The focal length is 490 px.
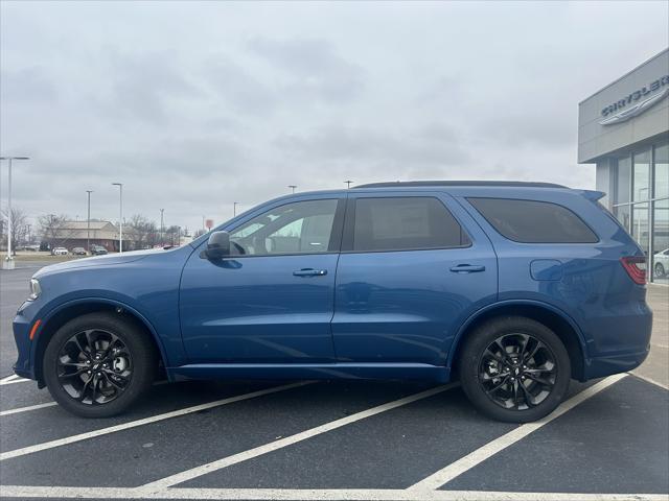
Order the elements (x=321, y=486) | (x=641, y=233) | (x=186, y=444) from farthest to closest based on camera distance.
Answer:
(x=641, y=233), (x=186, y=444), (x=321, y=486)

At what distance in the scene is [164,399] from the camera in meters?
4.45

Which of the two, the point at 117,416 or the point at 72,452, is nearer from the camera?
the point at 72,452

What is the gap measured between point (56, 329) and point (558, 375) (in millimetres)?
3950

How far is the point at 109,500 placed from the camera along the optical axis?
9.09 ft

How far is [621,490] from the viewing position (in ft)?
9.45

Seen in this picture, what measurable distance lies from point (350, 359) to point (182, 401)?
5.45ft

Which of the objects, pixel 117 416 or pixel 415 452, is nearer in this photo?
pixel 415 452

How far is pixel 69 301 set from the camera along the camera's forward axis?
384cm

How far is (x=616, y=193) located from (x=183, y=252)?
19.3 metres

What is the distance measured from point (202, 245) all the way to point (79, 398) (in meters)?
1.55

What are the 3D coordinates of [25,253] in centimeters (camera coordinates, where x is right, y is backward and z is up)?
(-4759, -7619, -40)

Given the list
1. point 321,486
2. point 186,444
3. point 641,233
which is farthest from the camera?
point 641,233

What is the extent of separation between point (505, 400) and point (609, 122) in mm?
17224

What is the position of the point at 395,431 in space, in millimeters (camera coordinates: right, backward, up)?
(456, -3691, -1354)

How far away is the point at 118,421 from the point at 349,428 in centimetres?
183

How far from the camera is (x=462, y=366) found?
382 centimetres

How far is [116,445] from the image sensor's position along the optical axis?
11.4ft

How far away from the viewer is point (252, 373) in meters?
3.87

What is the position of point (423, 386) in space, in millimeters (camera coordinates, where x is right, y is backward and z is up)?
(860, -4758, -1312)

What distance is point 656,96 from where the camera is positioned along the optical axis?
15062 millimetres

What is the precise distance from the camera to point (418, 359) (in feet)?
12.4
